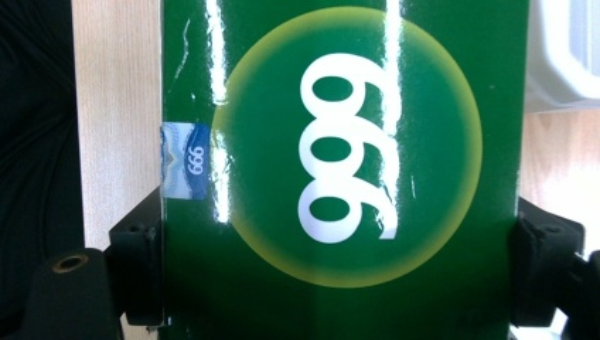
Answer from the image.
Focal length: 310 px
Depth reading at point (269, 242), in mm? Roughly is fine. Approx. 57 millimeters
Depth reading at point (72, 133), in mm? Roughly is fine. Approx. 309 millimeters
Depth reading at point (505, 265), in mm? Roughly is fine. Approx. 61 millimeters
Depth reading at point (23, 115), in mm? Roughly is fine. Approx. 298 millimeters
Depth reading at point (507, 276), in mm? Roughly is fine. Approx. 61 millimeters
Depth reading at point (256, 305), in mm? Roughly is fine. Approx. 59 millimeters
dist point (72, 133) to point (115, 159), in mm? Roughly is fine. Approx. 149 millimeters
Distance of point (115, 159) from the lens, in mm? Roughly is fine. Approx. 207 millimeters
